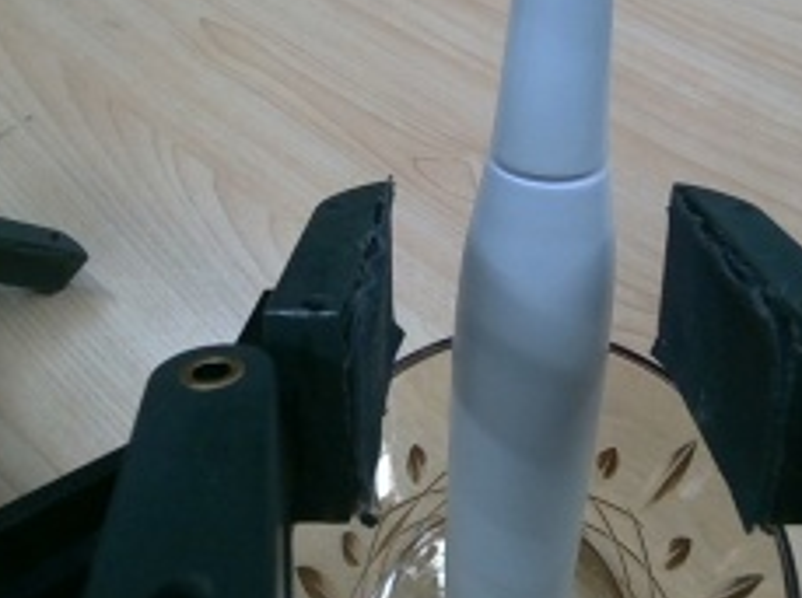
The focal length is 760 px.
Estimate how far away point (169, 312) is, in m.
0.246
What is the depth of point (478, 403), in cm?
9.8
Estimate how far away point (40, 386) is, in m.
0.232
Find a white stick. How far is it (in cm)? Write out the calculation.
Location: (541, 243)
Opposite edges: (483, 192), (608, 201)
Size in pixels = √((608 − 483)² + (201 − 192)²) = 125 px
True size ≈ 1.4 cm
Distance from the camera = focal length × true size / size in pixels = 760 × 1.4 / 125 = 8.5 cm
